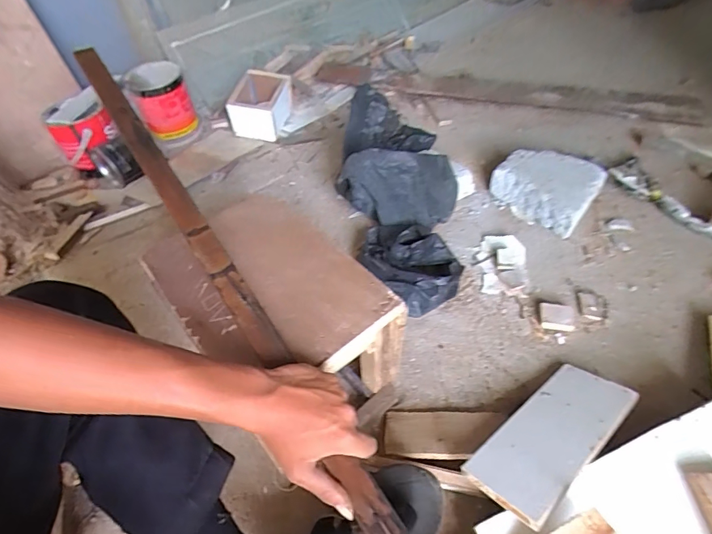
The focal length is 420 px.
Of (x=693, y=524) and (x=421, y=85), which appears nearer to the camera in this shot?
(x=693, y=524)

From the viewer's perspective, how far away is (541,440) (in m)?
0.555

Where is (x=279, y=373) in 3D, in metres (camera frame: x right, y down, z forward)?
(-0.074, 0.103, 0.406)

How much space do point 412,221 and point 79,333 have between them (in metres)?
0.646

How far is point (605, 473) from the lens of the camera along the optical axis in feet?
1.700

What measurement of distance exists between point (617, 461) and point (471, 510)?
0.632 feet

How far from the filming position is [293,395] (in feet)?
1.296

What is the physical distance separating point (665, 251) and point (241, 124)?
1023 millimetres

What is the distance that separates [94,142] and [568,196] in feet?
3.549

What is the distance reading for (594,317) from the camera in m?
0.733

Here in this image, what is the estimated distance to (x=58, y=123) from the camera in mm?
1005

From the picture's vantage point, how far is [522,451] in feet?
1.792

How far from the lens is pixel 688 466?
51.0cm

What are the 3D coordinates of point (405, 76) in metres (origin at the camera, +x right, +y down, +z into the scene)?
(0.148, -0.569, 1.259)

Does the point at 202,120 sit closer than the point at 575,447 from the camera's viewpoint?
No

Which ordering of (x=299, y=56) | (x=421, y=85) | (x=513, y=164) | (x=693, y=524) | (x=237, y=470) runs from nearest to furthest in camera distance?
1. (x=693, y=524)
2. (x=237, y=470)
3. (x=513, y=164)
4. (x=421, y=85)
5. (x=299, y=56)

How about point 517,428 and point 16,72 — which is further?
point 16,72

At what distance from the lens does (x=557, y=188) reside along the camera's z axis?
88.0cm

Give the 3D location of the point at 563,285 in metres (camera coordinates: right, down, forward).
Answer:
(0.382, 0.034, 0.779)

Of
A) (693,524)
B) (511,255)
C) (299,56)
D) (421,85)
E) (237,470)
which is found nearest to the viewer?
(693,524)

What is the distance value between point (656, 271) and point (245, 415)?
2.614 feet

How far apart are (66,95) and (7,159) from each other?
0.708 feet

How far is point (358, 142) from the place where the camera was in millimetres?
882
